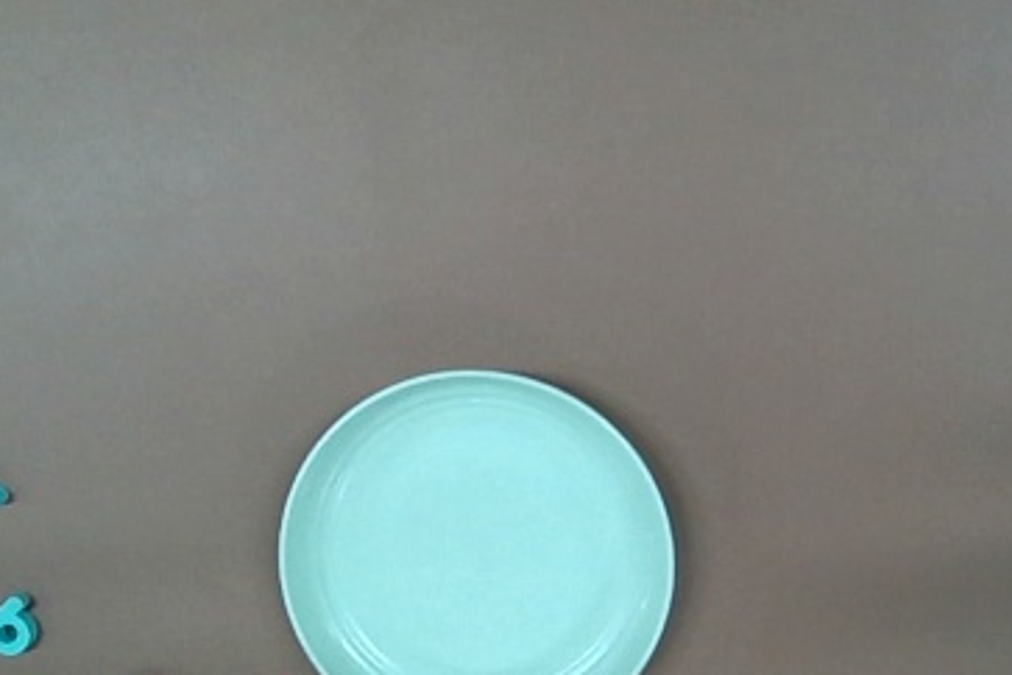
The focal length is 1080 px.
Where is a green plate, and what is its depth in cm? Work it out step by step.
Position in the image: (478, 559)
Opposite edges: (280, 562), (676, 562)
Apparent size = 676 − 280 = 396 px
True size ≈ 19.9 cm
Distance = focal length × true size ÷ apparent size = 1080 × 19.9 ÷ 396 = 54.3 cm
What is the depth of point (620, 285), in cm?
53.6
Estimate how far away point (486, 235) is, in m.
0.534
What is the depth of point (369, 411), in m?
0.533
